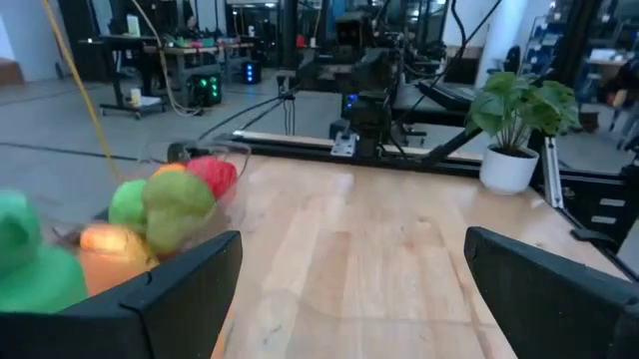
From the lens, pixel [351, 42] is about 51.3 centimeters away.
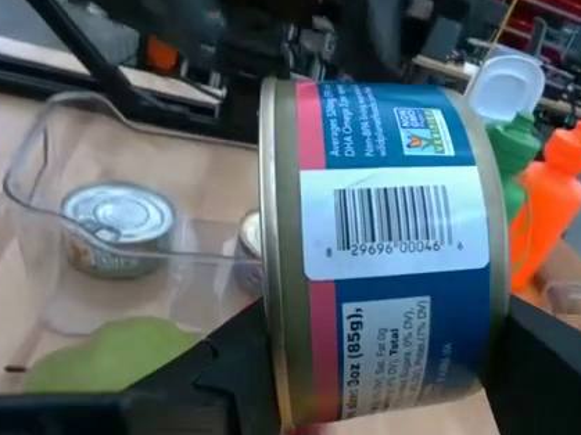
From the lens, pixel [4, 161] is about 45.7 centimeters away.
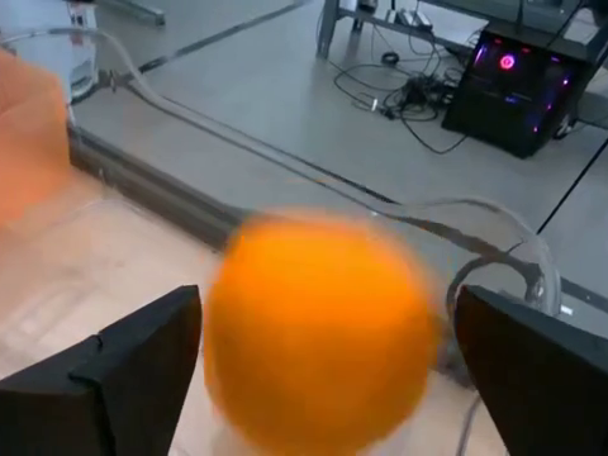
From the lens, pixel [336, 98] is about 188.1 centimeters away.
